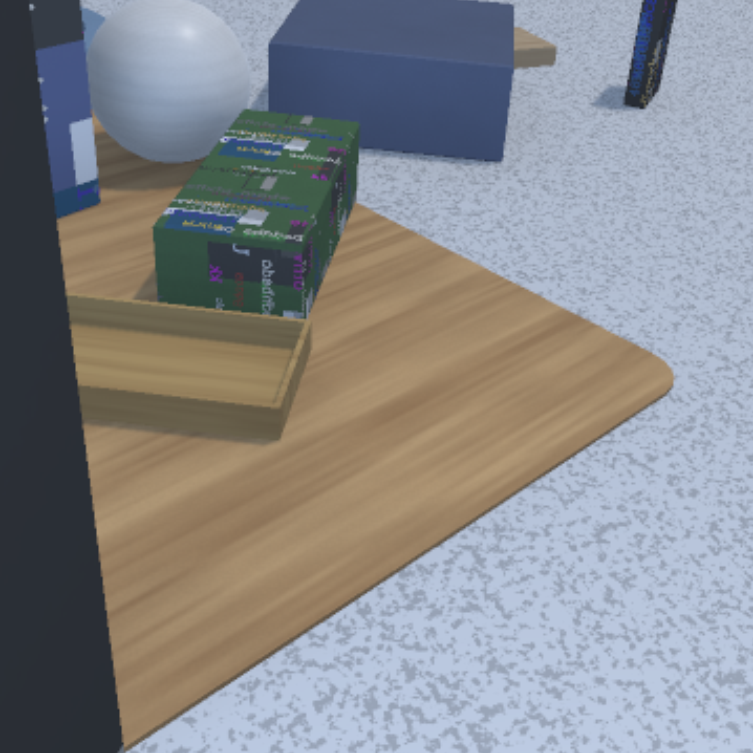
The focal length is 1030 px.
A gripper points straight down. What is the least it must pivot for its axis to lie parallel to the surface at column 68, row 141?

0°

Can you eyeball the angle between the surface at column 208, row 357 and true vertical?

90°

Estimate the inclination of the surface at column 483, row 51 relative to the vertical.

90°

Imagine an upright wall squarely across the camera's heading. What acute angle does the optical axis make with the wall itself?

56°

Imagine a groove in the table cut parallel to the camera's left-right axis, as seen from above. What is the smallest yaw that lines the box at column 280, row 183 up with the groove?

81°

